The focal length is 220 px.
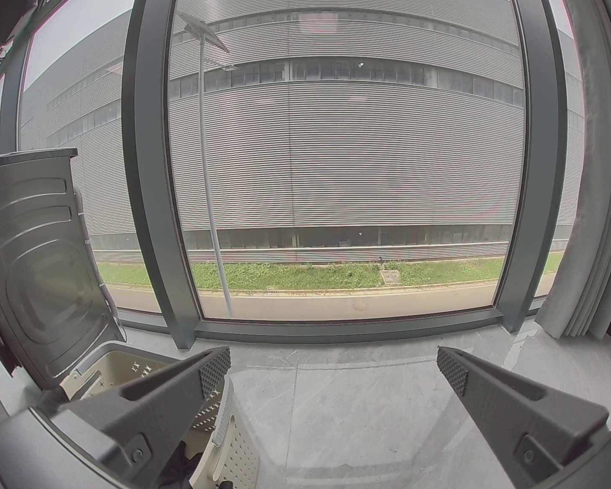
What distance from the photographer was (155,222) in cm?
67.6

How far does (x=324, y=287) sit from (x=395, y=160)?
1.958ft

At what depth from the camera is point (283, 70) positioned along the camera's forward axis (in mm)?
649

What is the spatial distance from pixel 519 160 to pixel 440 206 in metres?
0.450

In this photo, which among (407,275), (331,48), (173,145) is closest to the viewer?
(331,48)

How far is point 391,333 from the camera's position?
817 mm

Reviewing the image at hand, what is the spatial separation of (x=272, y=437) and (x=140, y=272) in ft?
3.028

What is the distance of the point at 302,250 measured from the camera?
89.5 centimetres

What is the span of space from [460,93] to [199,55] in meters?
1.006

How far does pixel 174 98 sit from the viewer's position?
0.670 meters

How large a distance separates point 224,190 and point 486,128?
1076mm

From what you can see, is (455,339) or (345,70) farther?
(455,339)

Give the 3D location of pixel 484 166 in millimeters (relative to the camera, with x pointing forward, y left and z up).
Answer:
(701, -733, 321)

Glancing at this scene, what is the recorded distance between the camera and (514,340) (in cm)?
68.6

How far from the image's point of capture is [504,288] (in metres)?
0.781

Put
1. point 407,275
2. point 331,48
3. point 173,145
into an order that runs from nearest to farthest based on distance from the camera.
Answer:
point 331,48 < point 173,145 < point 407,275

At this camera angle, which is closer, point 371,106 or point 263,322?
point 371,106

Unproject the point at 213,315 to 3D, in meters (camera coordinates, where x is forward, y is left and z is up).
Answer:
(0.975, 0.435, -0.330)

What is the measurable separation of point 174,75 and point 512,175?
4.769ft

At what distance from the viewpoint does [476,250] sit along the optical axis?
83.6 centimetres

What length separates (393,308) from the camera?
36.72 inches

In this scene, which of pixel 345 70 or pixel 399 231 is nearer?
pixel 345 70

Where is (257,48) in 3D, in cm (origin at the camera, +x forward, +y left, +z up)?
(61.5, 19.0, 69.3)
